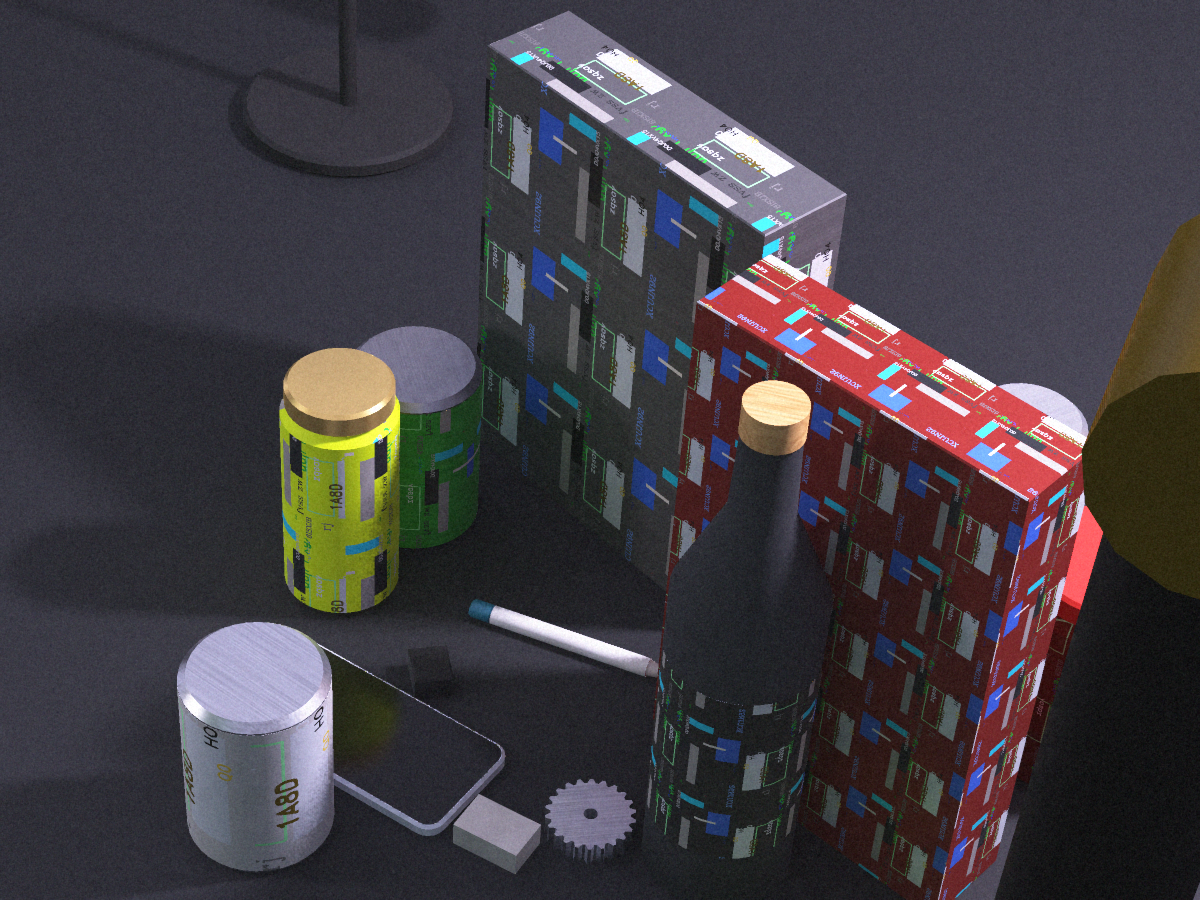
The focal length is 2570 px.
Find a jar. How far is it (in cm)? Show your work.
Location: (340, 480)
Opposite edges: (282, 480), (399, 480)
Span in the image = 399 - 282 = 117 px
Actual span ~ 6.2 cm
Distance = focal length * actual span / span in the image = 2570 * 6.2 / 117 = 136.2 cm
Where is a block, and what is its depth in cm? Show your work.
Location: (496, 833)
Opposite edges: (461, 816), (532, 851)
Span in the image = sqrt((532 - 461)**2 + (851 - 816)**2) = 79 px
Actual span ~ 4.1 cm
Distance = focal length * actual span / span in the image = 2570 * 4.1 / 79 = 133.4 cm
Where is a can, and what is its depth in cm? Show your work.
Location: (434, 431)
Opposite edges: (412, 326), (458, 536)
Span in the image = sqrt((458 - 412)**2 + (536 - 326)**2) = 215 px
Actual span ~ 12.3 cm
Distance = focal length * actual span / span in the image = 2570 * 12.3 / 215 = 147.0 cm
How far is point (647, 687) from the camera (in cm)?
139.4
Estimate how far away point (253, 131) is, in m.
1.74
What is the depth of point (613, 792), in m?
1.32
